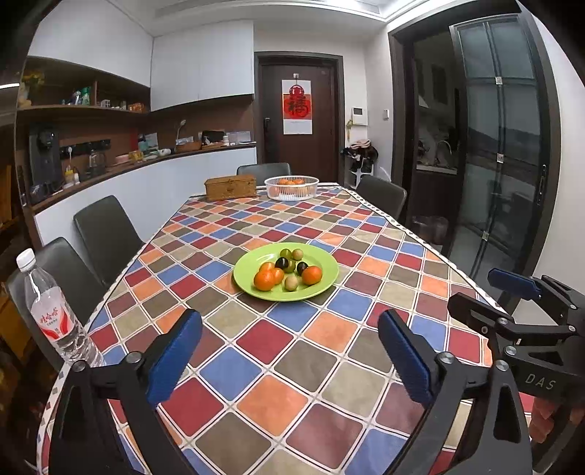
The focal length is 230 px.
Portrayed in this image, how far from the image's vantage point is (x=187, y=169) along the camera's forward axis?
72.93 inches

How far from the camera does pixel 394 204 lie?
780 mm

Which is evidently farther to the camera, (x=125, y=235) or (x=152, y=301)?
(x=125, y=235)

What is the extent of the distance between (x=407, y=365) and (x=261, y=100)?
261.4 centimetres

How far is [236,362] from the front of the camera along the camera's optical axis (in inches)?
11.11

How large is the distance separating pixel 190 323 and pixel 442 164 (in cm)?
327.6

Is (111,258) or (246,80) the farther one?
(246,80)

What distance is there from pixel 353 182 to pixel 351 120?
722mm

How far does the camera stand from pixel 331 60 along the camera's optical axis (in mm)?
1802

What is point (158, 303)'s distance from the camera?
388 millimetres

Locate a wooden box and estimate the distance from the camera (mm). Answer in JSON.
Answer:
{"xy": [230, 187], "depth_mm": 1030}

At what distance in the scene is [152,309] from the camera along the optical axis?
1.216ft

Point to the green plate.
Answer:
(322,263)

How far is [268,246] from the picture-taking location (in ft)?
1.81

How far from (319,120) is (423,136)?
1.33 meters

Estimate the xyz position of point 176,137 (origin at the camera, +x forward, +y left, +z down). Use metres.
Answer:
(1.904, 1.168, -1.149)

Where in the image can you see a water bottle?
(55, 314)

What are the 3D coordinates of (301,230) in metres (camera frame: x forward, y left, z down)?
(0.682, -0.033, -0.055)

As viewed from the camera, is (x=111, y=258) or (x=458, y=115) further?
(x=458, y=115)

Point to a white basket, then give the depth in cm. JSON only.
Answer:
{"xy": [291, 188], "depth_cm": 93.1}

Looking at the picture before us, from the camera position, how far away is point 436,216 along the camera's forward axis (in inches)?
84.45
